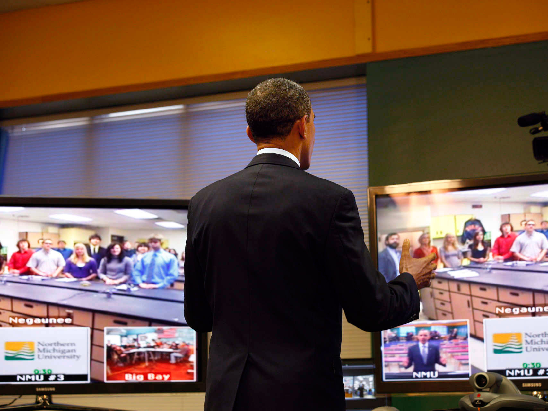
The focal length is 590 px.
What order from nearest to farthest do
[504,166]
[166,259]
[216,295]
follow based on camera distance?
1. [216,295]
2. [166,259]
3. [504,166]

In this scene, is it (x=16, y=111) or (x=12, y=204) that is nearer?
(x=12, y=204)

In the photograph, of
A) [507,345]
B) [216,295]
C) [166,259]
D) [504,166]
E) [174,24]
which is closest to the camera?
[216,295]

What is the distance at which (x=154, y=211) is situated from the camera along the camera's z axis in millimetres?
2677

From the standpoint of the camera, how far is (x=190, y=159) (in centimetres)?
434

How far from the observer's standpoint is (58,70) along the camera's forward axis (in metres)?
4.34

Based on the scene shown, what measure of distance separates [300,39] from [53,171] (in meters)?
2.26

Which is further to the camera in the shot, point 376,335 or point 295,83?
point 376,335

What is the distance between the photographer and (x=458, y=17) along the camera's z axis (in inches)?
135

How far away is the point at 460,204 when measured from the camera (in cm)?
238

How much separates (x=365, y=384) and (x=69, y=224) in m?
1.50

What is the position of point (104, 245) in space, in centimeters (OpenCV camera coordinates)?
(-75, 18, 265)

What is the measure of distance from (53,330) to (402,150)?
2.14 meters

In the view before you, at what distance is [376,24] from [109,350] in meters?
2.40

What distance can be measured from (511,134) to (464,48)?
572mm

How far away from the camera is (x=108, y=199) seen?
8.82 ft

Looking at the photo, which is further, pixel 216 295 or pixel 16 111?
pixel 16 111

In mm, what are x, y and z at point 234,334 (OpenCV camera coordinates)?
(-90, 293, 1343)

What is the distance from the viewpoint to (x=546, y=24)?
10.7 ft

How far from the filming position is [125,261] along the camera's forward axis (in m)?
2.65

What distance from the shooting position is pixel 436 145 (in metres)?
3.45

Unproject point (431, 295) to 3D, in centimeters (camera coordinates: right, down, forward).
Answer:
(64, 37, 238)

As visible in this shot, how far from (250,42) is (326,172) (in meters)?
1.00
